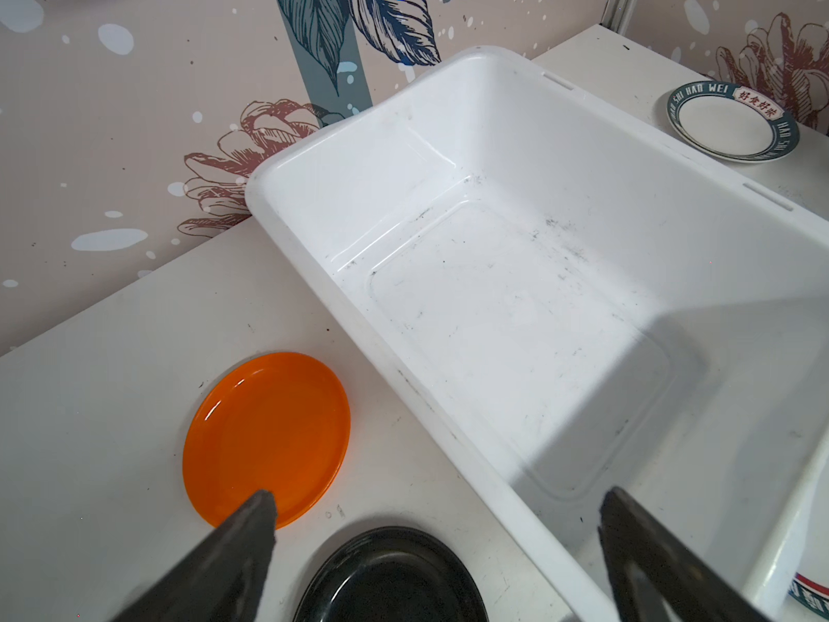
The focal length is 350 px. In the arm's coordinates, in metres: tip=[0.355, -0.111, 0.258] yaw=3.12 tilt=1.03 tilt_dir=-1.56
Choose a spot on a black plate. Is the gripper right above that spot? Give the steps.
Black plate: pixel (395, 575)
Where the gripper would land: (445, 528)
Error right in the picture ≈ -0.040 m
Error up in the picture ≈ -0.030 m
Picture right, in the arm's axes = (cos(yaw), sin(yaw)) = (cos(3.12), sin(3.12)) = (-1.000, 0.022)
Picture up, in the arm's axes = (-sin(yaw), cos(yaw)) = (-0.022, -1.000)
Move = error right * picture right + error up * picture up = -0.040 * (-1.000, 0.022) + (-0.030) * (-0.022, -1.000) = (0.041, 0.029) m
New position = tip + move = (0.355, -0.111) + (0.041, 0.029) = (0.396, -0.082) m
Length of the move = sqrt(0.041^2 + 0.029^2) = 0.050 m
Lined up (within 0.02 m)? 0.050 >= 0.02, so no
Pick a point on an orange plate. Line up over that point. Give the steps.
Orange plate: pixel (267, 437)
Where the gripper would land: (445, 528)
Error right in the picture ≈ -0.169 m
Error up in the picture ≈ 0.070 m
Picture right, in the arm's axes = (cos(yaw), sin(yaw)) = (cos(3.12), sin(3.12)) = (-1.000, 0.022)
Picture up, in the arm's axes = (-sin(yaw), cos(yaw)) = (-0.022, -1.000)
Move = error right * picture right + error up * picture up = -0.169 * (-1.000, 0.022) + 0.070 * (-0.022, -1.000) = (0.167, -0.074) m
New position = tip + move = (0.355, -0.111) + (0.167, -0.074) = (0.522, -0.185) m
Length of the move = sqrt(0.167^2 + (-0.074)^2) = 0.183 m
Lined up to begin with (within 0.02 m)? 0.183 >= 0.02, so no
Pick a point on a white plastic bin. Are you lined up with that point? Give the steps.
White plastic bin: pixel (612, 318)
Where the gripper would land: (445, 528)
Error right in the picture ≈ 0.190 m
Error up in the picture ≈ 0.185 m
Picture right, in the arm's axes = (cos(yaw), sin(yaw)) = (cos(3.12), sin(3.12)) = (-1.000, 0.022)
Picture up, in the arm's axes = (-sin(yaw), cos(yaw)) = (-0.022, -1.000)
Move = error right * picture right + error up * picture up = 0.190 * (-1.000, 0.022) + 0.185 * (-0.022, -1.000) = (-0.194, -0.181) m
New position = tip + move = (0.355, -0.111) + (-0.194, -0.181) = (0.161, -0.292) m
Length of the move = sqrt((-0.194)^2 + (-0.181)^2) = 0.265 m
Lined up (within 0.02 m)? 0.265 >= 0.02, so no
